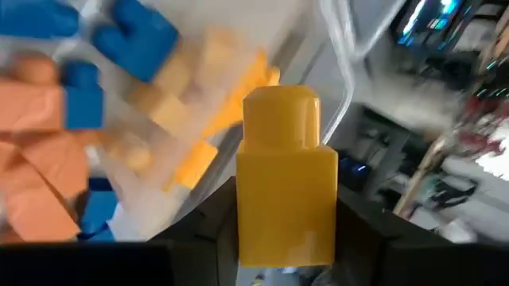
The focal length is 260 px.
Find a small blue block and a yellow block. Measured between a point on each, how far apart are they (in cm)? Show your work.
Small blue block: at (83, 106), depth ≈ 22.7 cm
Yellow block: at (287, 166), depth ≈ 7.9 cm
Gap across the image ≈ 16.5 cm
Depth gap = 22.7 - 7.9 = 14.8 cm
Distance = √(gap across the image² + depth gap²) = √(16.5² + 14.8²) = 22.2 cm
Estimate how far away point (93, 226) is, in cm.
28.2
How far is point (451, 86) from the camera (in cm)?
288.3
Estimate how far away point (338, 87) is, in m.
0.315
